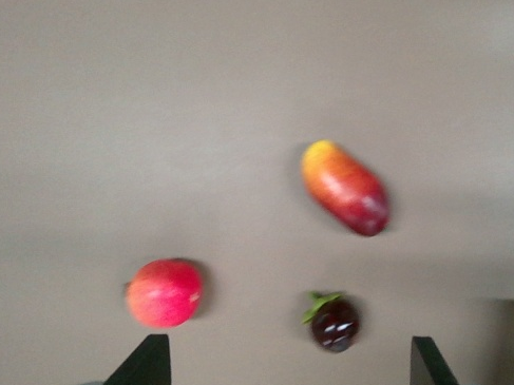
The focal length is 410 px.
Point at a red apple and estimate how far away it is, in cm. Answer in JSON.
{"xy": [163, 295], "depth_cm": 43.7}
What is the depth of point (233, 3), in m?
0.485
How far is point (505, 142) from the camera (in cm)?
47.3
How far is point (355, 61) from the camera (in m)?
0.480
